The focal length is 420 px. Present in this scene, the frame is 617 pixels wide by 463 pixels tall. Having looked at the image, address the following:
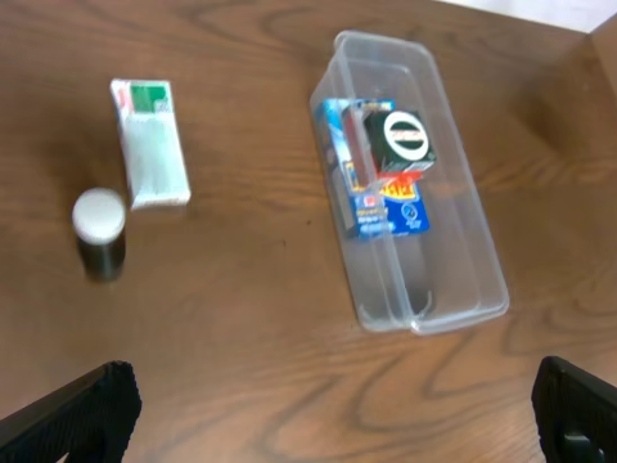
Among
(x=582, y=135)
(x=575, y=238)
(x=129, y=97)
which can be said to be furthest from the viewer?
(x=582, y=135)

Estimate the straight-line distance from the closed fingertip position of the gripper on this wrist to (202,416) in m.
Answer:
0.308

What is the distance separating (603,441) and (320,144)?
0.450 meters

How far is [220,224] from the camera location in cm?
42.2

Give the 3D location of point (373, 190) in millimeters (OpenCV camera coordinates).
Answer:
(67, -41, 425)

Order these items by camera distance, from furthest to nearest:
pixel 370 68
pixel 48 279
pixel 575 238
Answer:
pixel 575 238 → pixel 370 68 → pixel 48 279

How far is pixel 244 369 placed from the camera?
386mm

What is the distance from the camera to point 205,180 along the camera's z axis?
43.0cm

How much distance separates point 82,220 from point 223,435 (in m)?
0.216

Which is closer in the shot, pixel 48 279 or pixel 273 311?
pixel 48 279

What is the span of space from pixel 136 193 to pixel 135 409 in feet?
1.001

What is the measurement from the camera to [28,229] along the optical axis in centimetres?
35.5

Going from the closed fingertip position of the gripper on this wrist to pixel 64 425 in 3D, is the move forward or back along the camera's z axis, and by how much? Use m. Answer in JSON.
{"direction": "back", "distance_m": 0.023}

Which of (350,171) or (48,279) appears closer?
(48,279)

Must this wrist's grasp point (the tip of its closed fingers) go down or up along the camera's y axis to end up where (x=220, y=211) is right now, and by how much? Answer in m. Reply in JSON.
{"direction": "up", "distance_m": 0.054}

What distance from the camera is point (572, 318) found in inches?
23.01

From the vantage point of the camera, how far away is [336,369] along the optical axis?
0.420m

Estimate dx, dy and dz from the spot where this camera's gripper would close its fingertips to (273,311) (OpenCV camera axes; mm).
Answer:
(-38, 45, 319)

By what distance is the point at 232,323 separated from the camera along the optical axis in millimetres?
395

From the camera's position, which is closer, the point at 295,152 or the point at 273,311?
the point at 273,311

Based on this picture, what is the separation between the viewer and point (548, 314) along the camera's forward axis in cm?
56.6

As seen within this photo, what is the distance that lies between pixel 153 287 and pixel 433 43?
56.0 cm

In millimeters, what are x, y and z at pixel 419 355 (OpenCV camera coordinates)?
(125, 139, 464)

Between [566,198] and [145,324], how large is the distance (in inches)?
25.75

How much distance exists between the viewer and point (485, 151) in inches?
24.47

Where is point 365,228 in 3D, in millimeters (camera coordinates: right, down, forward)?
(62, -3, 446)

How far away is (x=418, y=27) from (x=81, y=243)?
1.941 feet
